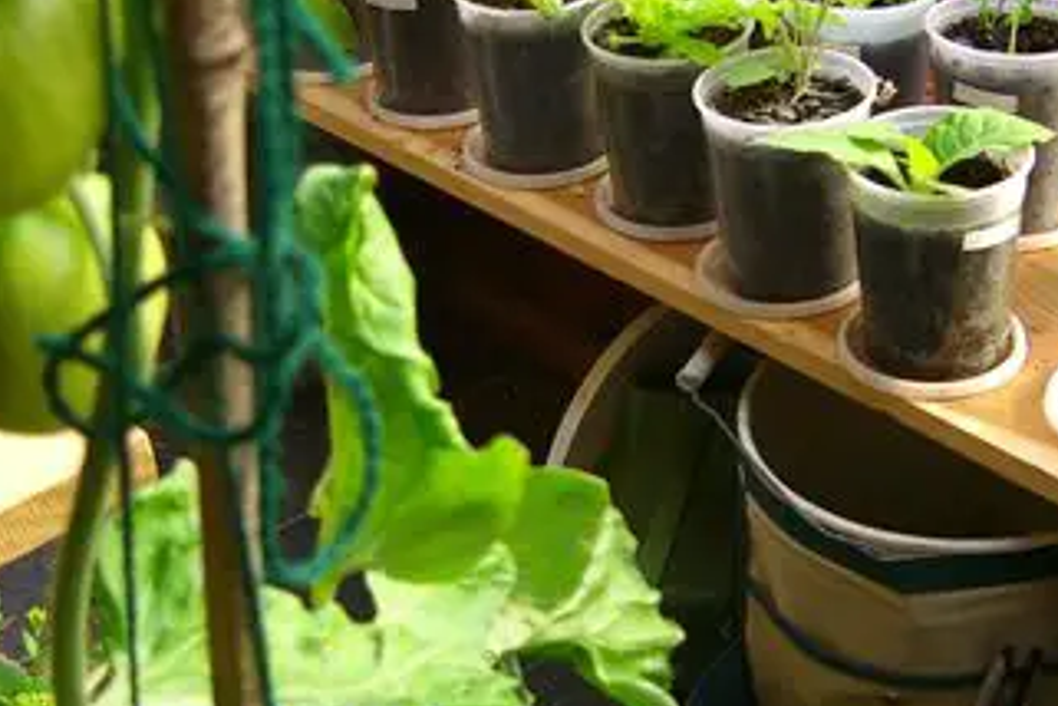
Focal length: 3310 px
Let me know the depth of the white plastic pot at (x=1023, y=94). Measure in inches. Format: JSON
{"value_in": 59.4}
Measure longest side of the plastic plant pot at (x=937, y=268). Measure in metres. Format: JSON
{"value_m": 0.116}
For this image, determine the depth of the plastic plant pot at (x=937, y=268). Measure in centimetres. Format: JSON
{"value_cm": 141.7}
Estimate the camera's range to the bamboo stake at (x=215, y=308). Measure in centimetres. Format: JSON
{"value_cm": 66.7}
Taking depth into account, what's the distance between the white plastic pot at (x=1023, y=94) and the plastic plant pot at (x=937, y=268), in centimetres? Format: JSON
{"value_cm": 13.0}
